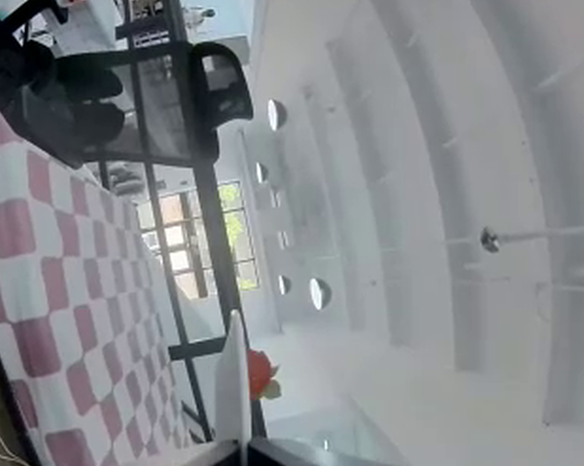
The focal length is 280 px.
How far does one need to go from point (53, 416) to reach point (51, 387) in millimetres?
49

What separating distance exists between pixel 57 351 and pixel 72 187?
355 mm

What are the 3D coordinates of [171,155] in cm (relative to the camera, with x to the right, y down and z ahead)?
(-37.3, -26.2, 87.2)

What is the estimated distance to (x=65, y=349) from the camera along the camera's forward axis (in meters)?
0.334

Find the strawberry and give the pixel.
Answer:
[263,374]

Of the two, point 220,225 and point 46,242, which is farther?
point 220,225

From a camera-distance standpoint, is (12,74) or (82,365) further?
(12,74)

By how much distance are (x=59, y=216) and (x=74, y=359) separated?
0.269m

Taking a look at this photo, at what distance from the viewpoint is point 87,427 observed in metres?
0.315

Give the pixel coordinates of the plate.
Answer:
(233, 395)

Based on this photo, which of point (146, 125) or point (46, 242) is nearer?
point (46, 242)

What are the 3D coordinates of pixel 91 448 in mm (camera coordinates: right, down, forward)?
(-319, 342, 300)

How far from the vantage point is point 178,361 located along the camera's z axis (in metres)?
1.006

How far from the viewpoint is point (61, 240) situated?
0.413 meters

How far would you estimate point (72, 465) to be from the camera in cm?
26.5

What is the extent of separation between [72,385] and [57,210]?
0.322 metres

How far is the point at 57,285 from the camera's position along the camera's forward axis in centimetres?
36.8

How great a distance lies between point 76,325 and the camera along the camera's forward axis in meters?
0.390

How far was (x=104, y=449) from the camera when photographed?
0.334 m
